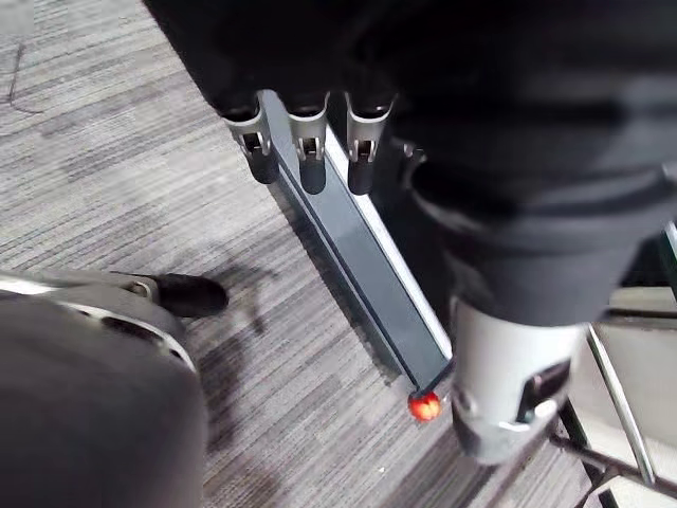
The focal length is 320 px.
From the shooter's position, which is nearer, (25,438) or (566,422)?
(25,438)

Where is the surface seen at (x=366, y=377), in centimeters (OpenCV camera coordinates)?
(3.6, 21.9, 61.6)

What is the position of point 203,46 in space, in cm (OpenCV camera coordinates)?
(-3.4, -5.1, 7.6)

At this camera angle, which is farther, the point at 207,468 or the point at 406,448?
the point at 406,448

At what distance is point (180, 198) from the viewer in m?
0.538

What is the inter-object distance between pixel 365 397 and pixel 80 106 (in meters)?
0.683

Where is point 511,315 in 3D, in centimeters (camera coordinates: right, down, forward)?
(3.9, 1.2, 7.6)

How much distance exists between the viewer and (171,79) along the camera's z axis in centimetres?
54.9

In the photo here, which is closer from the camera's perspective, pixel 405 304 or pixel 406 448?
pixel 405 304

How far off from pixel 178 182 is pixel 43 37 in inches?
11.40

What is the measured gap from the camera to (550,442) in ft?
2.560

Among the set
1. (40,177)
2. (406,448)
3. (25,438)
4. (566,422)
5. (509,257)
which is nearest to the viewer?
(509,257)

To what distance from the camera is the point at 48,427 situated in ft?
0.367

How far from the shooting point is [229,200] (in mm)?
566

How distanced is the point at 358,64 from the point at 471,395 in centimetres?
9.6

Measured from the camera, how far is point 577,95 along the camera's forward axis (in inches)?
1.83

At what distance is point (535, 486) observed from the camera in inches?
29.38

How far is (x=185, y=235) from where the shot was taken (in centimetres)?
53.6

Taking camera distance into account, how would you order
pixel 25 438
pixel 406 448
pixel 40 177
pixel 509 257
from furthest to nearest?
pixel 406 448, pixel 40 177, pixel 25 438, pixel 509 257

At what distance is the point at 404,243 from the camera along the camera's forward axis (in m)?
0.498

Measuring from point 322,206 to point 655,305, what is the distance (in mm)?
557

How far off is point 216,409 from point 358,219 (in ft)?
1.258

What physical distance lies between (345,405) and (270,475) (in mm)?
166
